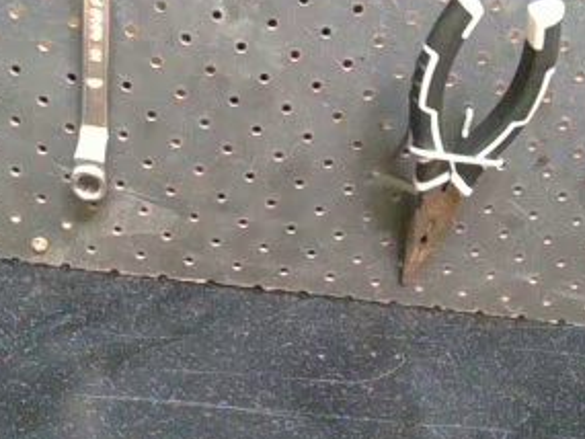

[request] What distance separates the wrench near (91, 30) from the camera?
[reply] 12.1 inches
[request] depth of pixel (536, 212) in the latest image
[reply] 14.3 inches
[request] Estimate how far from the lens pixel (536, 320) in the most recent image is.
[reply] 15.4 inches
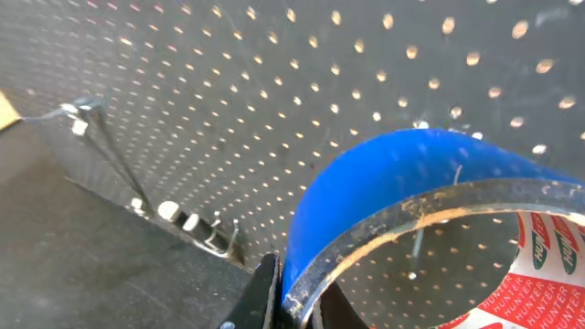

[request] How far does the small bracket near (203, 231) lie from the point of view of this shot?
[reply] 11.3 inches
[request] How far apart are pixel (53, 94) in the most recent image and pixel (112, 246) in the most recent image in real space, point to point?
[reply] 9.7 inches
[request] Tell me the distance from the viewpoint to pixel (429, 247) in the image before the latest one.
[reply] 14.3 inches
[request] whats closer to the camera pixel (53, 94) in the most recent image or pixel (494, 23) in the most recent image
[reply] pixel (494, 23) in the most recent image
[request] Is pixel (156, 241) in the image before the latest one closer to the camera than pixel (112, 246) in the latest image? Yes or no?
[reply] yes
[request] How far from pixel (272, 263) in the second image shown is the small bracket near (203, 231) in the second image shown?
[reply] 8.5 inches
